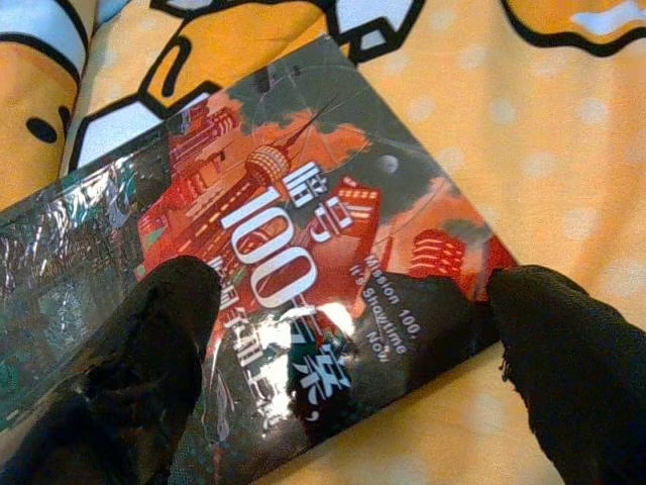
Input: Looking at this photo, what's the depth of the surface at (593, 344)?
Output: 6.6 centimeters
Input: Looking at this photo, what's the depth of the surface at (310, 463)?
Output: 12.5 centimeters
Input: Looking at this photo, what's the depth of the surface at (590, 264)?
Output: 12.2 centimeters
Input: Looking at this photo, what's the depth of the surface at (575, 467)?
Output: 7.0 centimeters
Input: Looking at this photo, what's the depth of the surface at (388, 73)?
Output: 16.5 centimeters
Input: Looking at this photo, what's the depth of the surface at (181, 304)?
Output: 8.1 centimeters
